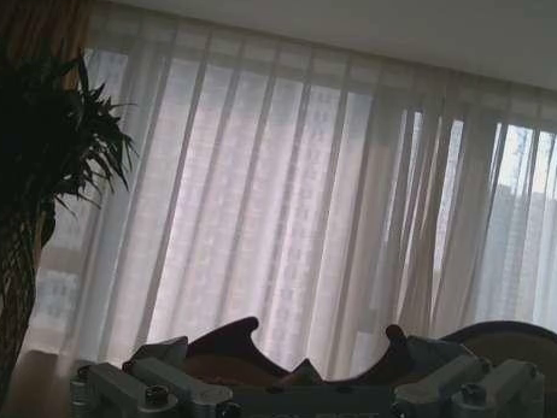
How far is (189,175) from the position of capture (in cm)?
246.3

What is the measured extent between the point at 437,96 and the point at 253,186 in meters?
1.093

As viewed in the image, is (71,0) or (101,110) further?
(71,0)

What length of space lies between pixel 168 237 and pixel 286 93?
3.212 ft

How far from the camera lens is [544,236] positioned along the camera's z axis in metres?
2.490

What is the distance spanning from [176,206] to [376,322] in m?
1.174

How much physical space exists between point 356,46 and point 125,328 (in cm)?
180.7

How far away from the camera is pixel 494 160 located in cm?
255.3

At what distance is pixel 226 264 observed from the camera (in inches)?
94.25

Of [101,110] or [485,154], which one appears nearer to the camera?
[101,110]

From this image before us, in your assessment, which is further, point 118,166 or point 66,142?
point 118,166

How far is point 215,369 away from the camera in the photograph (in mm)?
1675

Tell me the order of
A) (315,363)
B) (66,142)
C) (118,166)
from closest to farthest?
(66,142) < (118,166) < (315,363)

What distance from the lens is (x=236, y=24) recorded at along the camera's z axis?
2.411 metres

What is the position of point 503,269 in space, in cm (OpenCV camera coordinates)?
(117.1, 31.6, 245.8)

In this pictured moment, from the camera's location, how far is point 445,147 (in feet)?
8.313

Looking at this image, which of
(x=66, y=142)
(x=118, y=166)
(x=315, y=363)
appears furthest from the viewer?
(x=315, y=363)

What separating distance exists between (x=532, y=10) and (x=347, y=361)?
1703 millimetres

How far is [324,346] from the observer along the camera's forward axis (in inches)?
92.17

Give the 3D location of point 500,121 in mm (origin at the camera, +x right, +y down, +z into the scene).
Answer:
(1201, -473, 2593)

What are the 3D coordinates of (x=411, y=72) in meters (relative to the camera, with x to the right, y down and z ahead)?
(0.714, -0.728, 2.591)

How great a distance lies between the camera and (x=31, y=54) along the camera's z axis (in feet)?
7.713

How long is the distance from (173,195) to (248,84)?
0.713 metres
